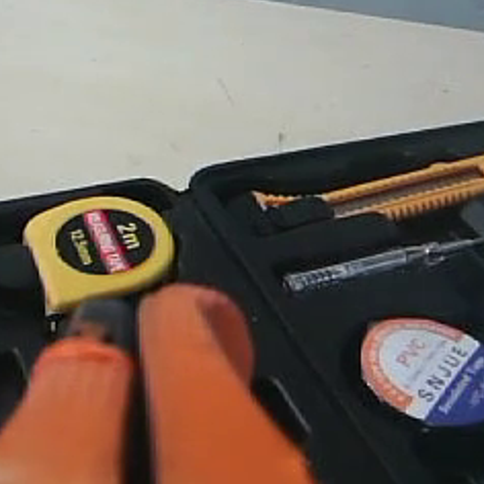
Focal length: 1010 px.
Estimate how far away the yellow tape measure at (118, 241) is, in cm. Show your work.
Real size ≈ 5.3 cm
Edges: (37, 265), (167, 228)
Size in pixels = √((167 - 37)² + (265 - 228)²) = 135 px
Depth = focal length · real size / size in pixels = 1010 · 5.3 / 135 = 39.7 cm
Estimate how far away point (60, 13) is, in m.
0.657
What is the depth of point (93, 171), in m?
0.501
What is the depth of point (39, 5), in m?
0.663
